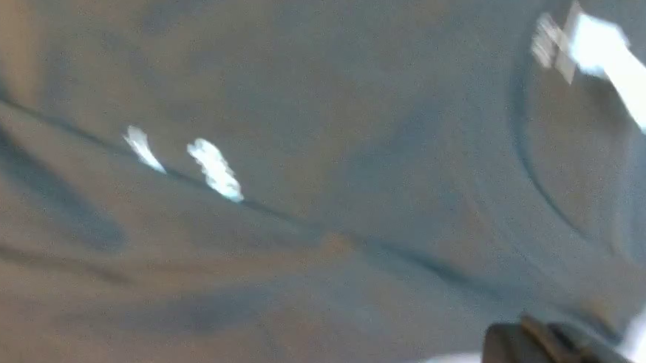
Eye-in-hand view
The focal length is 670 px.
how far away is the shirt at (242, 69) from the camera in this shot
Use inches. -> About 11.4 in.
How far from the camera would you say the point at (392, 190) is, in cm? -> About 28.7 cm.
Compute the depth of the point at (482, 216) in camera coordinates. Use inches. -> About 11.3 in.
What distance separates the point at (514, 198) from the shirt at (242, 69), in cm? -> About 12.7 cm.
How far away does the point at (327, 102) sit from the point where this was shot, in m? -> About 0.289 m.
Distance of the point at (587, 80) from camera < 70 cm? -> Yes.
